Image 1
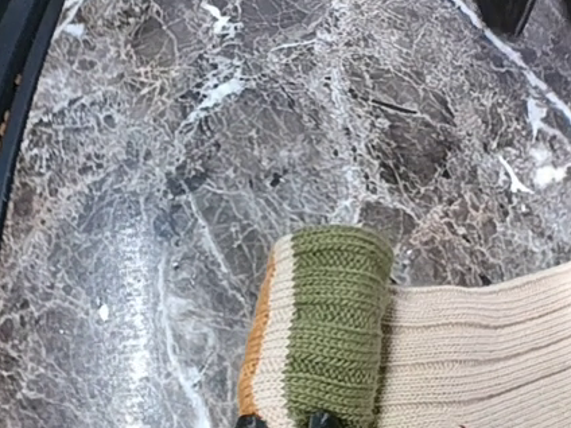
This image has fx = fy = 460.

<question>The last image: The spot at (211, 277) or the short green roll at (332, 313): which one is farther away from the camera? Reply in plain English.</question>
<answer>Checking the spot at (211, 277) against the short green roll at (332, 313), the farther from the camera turns out to be the spot at (211, 277).</answer>
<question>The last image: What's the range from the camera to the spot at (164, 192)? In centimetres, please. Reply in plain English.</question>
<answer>As far as I can tell, the spot at (164, 192) is 14.7 centimeters from the camera.</answer>
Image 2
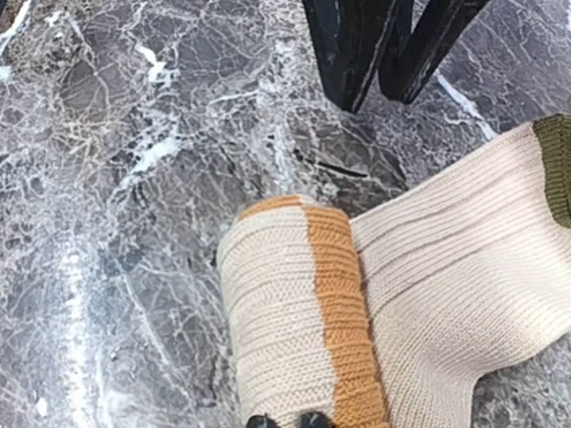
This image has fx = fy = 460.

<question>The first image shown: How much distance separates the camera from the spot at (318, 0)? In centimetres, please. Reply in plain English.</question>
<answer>The spot at (318, 0) sits 19.7 centimeters from the camera.</answer>
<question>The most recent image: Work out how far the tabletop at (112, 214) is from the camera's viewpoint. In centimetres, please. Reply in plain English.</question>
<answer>The camera is separated from the tabletop at (112, 214) by 14.1 centimeters.</answer>
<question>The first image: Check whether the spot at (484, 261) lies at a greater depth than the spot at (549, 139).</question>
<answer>no</answer>
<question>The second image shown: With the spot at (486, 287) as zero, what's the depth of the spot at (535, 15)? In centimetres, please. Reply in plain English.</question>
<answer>The spot at (535, 15) is more remote from the camera than the spot at (486, 287) by 10.7 centimeters.</answer>
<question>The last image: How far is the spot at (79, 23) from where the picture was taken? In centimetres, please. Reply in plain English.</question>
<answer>The z-distance from the camera to the spot at (79, 23) is 19.1 centimeters.</answer>
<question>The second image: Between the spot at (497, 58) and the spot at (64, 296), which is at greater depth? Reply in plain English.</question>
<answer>Depth comparison of the spot at (497, 58) and the spot at (64, 296): the farther is the spot at (497, 58).</answer>
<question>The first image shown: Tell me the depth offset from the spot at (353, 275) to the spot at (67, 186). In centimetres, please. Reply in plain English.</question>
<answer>Relative to the spot at (353, 275), the spot at (67, 186) is further back by 4.9 centimeters.</answer>
